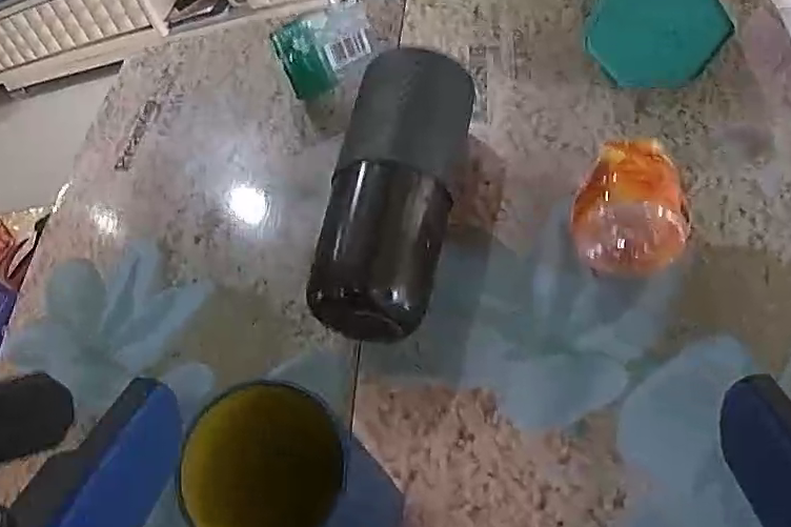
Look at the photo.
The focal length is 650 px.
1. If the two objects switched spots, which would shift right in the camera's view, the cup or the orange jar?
the cup
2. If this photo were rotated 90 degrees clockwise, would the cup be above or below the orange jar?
above
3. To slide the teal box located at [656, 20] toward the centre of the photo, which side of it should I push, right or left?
right
